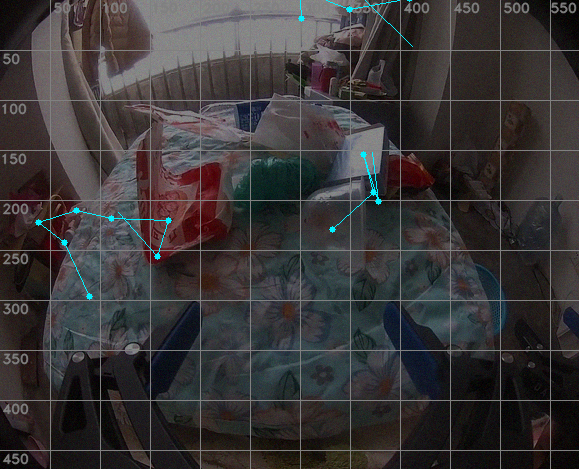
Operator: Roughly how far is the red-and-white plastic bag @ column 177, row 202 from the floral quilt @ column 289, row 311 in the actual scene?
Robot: 20.9cm
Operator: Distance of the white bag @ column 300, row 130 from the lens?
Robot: 25.9cm
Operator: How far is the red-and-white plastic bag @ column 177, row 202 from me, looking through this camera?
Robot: 27.3cm
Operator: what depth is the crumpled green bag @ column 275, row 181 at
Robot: 23.6cm
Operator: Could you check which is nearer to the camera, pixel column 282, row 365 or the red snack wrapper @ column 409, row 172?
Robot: pixel column 282, row 365
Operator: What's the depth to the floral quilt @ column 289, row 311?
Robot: 18.9cm
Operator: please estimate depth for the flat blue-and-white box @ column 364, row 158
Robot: 25.2cm
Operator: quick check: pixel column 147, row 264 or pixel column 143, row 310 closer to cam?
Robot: pixel column 143, row 310
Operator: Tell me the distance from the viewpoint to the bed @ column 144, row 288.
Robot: 19.1cm
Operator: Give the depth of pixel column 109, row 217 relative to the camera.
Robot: 25.8cm
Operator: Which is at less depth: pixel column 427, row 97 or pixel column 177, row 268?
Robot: pixel column 177, row 268
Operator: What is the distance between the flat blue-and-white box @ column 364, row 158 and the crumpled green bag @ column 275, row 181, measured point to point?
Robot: 11.4cm
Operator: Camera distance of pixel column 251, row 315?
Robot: 18.4cm
